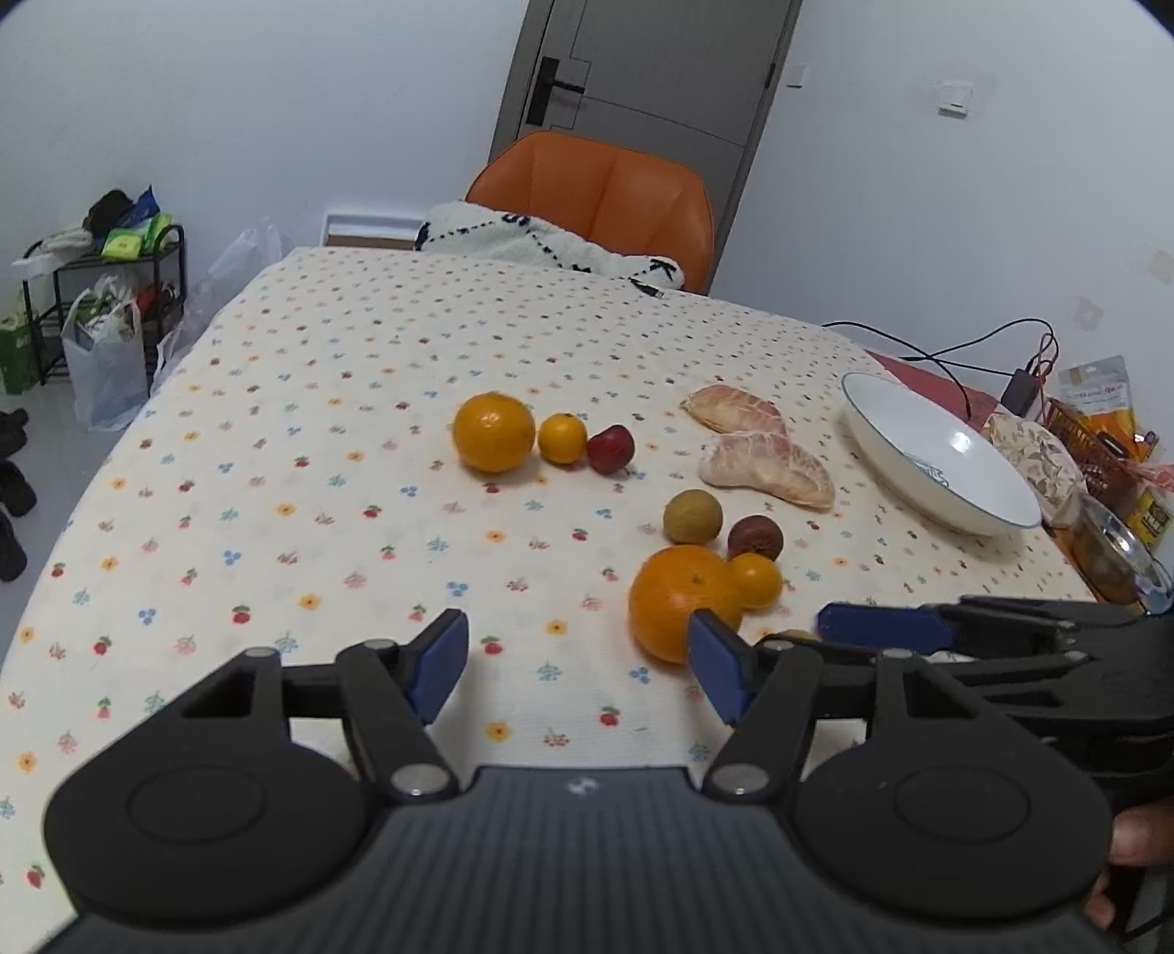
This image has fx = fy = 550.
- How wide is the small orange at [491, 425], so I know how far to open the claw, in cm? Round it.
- 4 centimetres
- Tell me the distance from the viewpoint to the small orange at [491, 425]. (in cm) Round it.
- 24 centimetres
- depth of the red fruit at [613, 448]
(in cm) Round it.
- 27 centimetres
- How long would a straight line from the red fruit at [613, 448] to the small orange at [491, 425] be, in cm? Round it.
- 6 centimetres
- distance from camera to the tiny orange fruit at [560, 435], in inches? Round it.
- 11 inches
